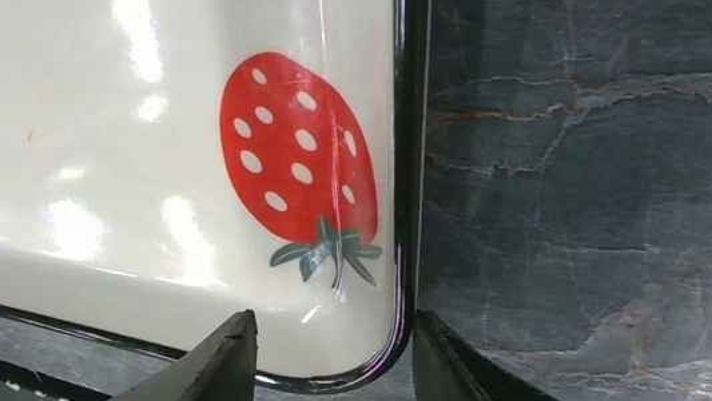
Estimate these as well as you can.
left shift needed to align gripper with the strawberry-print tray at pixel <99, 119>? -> Yes
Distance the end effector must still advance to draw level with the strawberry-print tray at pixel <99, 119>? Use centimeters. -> 4.3
